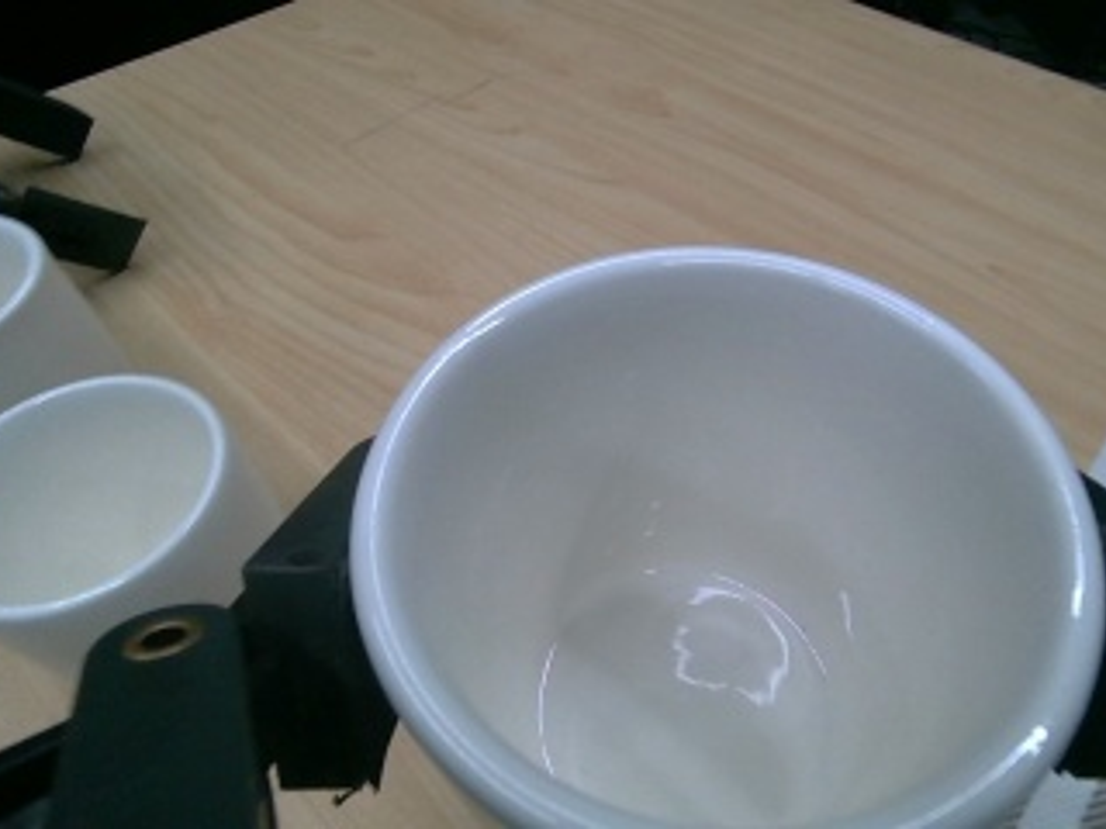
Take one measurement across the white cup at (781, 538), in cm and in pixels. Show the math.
Actual size ≈ 6.8 cm
Edge pixels: (354, 538), (1093, 538)
Size in pixels = 1093 − 354 = 739 px
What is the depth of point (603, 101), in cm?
38.9
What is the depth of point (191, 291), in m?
0.298
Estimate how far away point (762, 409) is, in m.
0.097
